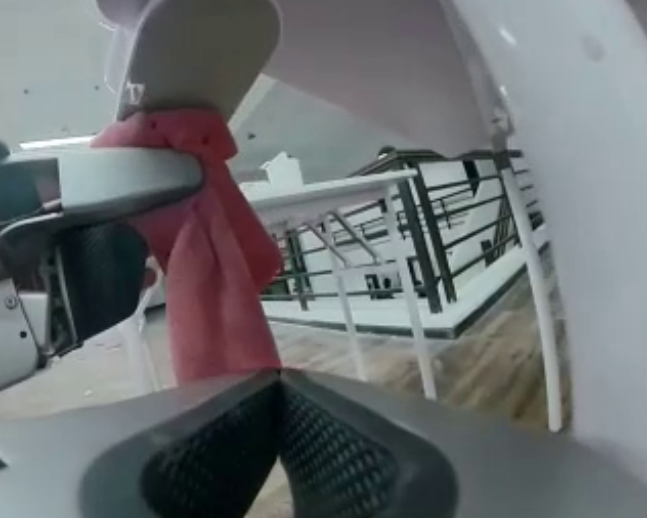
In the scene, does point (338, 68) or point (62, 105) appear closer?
point (338, 68)

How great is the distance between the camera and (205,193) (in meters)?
0.165

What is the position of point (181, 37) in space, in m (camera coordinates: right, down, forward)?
(-0.061, -0.097, 0.105)

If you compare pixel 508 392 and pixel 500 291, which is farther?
pixel 500 291

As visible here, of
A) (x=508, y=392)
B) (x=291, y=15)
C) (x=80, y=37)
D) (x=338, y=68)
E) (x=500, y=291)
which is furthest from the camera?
(x=80, y=37)

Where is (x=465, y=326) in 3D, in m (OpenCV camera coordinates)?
(0.721, 0.352, 1.536)

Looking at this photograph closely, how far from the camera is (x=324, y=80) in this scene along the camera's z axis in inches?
8.05

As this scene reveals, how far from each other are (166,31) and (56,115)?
5.389 metres

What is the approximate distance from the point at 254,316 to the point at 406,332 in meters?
1.640

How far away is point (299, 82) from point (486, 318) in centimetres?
174.3

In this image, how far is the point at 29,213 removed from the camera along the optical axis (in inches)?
3.98

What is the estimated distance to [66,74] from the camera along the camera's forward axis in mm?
2672

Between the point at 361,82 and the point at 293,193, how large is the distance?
0.397 metres

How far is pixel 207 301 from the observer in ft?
0.520

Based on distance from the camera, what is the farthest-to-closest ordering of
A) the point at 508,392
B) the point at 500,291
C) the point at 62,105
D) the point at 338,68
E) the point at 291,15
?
the point at 62,105, the point at 500,291, the point at 508,392, the point at 338,68, the point at 291,15

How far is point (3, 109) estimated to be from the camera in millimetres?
2575

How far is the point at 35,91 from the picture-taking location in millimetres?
2640

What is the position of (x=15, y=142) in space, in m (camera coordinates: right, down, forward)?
(-4.956, -1.720, 3.263)

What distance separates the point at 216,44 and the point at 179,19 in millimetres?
24

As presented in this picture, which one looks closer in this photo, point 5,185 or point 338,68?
point 5,185

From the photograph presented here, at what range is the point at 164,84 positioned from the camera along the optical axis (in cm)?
13.0

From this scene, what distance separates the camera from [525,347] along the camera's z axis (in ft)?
3.862

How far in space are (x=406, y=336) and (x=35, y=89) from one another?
505.4 centimetres
